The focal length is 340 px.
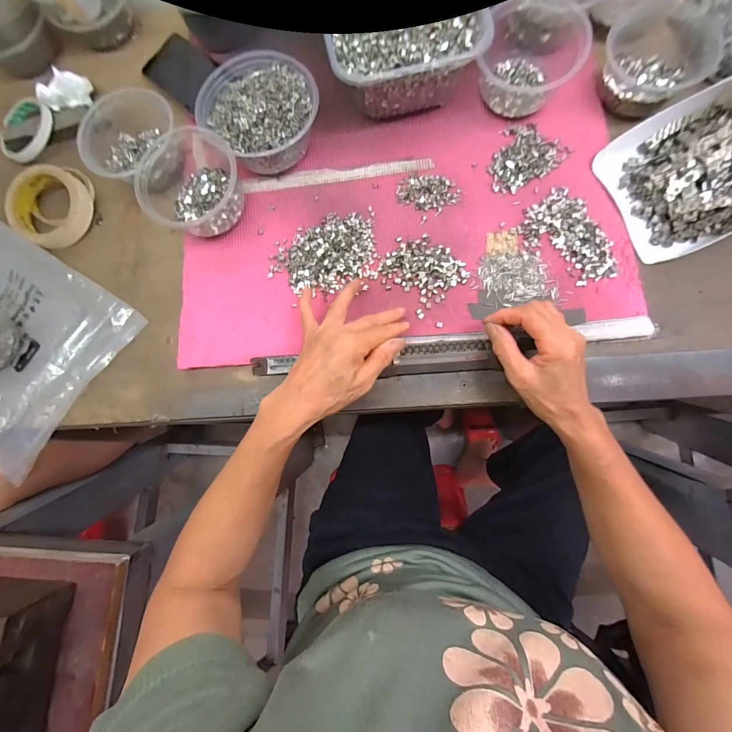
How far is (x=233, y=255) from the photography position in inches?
16.22

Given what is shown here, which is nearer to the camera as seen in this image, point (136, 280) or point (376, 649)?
point (376, 649)

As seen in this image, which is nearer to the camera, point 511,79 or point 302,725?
point 302,725

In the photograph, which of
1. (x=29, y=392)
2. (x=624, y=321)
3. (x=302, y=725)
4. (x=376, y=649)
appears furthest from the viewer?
(x=29, y=392)

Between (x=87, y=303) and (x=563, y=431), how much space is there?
1.811ft

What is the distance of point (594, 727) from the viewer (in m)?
0.206

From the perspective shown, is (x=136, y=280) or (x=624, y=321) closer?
(x=624, y=321)

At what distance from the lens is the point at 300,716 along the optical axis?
0.643 ft

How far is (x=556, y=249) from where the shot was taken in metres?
0.384

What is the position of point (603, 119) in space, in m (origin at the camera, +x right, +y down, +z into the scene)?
(0.285, -0.296, 0.406)

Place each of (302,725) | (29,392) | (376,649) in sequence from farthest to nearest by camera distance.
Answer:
(29,392)
(376,649)
(302,725)

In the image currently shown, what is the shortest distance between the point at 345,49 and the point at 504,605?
0.632 meters

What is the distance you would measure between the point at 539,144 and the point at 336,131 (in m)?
0.248

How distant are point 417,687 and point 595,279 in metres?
0.406

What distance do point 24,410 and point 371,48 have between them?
1.873ft

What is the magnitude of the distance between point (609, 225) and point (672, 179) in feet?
0.230

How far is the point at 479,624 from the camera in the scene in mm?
279

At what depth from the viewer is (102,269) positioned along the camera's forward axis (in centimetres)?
42.3

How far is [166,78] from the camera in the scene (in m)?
0.551

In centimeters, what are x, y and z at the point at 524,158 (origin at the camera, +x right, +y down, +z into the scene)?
(18.6, -24.4, 39.8)

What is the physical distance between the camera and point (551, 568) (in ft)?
1.507

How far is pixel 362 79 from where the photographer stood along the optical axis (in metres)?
0.362

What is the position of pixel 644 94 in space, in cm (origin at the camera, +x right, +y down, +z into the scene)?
(31.7, -31.0, 38.6)
